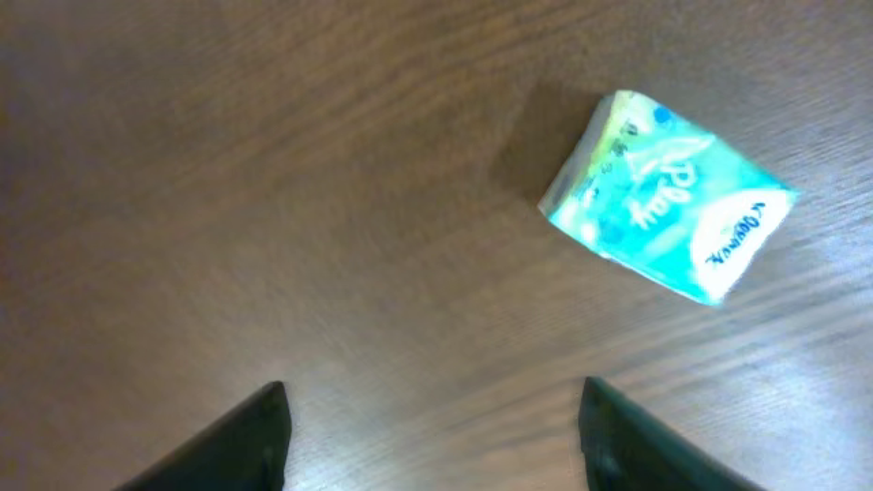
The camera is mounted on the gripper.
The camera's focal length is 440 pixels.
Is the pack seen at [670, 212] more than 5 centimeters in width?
Yes
